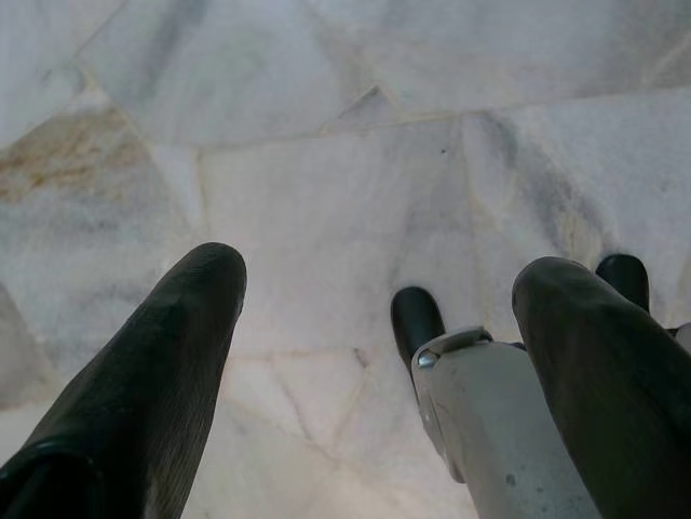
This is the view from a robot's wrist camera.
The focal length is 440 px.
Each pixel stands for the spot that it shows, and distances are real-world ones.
As the crow flies, the spot at pixel <352, 129> to the spot at pixel <271, 503> is 22.3 inches.
The scene depth at the spot at pixel <22, 248> is 26.6 inches.
The estimated depth of the spot at pixel <648, 279> from the camera is 23.5 inches.
The real-world distance between the spot at pixel <455, 258> and the spot at pixel <22, 248> is approximately 25.9 inches.
